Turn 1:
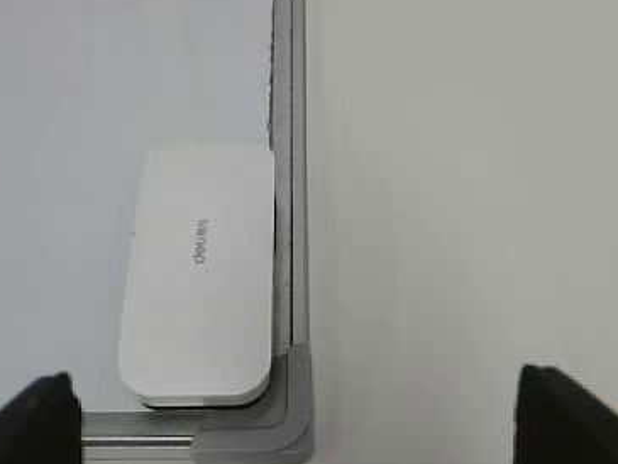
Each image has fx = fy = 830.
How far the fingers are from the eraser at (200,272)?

Approx. 23.0 centimeters.

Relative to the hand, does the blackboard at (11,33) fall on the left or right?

Left.

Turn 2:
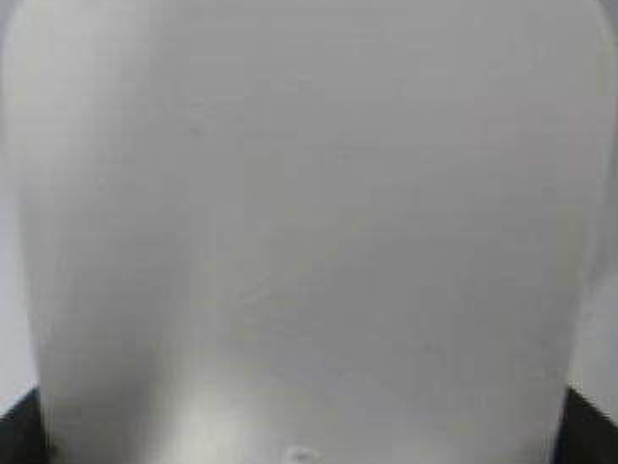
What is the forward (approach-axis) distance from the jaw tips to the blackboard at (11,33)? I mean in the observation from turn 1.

Approx. 37.9 centimeters.

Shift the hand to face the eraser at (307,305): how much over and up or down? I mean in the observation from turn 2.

0.1 centimeters to the right; 2.9 centimeters up.

